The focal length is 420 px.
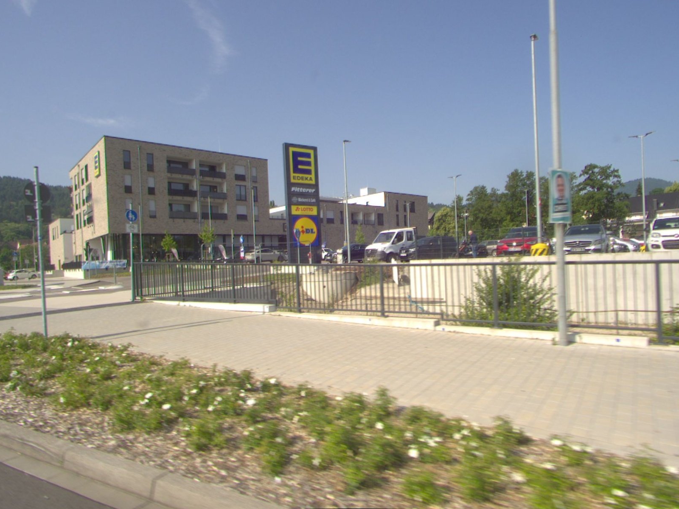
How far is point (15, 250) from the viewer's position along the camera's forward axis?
40.8m

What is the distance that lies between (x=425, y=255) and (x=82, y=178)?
66.7 meters

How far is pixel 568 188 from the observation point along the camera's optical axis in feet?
22.1

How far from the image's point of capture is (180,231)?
2393 inches

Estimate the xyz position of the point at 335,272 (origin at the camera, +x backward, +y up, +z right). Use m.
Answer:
(-21.14, -0.90, -0.23)

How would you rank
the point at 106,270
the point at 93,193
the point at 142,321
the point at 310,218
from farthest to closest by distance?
the point at 93,193
the point at 106,270
the point at 310,218
the point at 142,321

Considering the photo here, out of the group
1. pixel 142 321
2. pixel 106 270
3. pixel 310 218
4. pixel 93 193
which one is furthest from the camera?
pixel 93 193

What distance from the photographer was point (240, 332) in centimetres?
879

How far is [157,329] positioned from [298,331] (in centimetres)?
325

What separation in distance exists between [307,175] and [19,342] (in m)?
23.0

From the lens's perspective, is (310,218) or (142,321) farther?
(310,218)

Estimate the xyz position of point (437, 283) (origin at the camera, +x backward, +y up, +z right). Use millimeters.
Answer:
(-17353, -1158, 4127)

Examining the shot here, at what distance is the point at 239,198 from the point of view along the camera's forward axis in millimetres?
67762

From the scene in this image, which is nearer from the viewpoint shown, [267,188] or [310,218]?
[310,218]

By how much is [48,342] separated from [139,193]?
55.3m

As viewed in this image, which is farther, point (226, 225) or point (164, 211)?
point (226, 225)

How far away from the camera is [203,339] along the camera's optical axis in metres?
8.22

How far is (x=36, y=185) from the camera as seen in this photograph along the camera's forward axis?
808 centimetres

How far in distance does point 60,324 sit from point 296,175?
19.7 meters

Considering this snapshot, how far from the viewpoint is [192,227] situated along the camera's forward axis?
61934 mm

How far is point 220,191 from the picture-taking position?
2659 inches

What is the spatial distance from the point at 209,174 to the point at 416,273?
52898mm

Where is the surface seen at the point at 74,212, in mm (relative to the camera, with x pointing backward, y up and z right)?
(-73312, 6914, -45574)
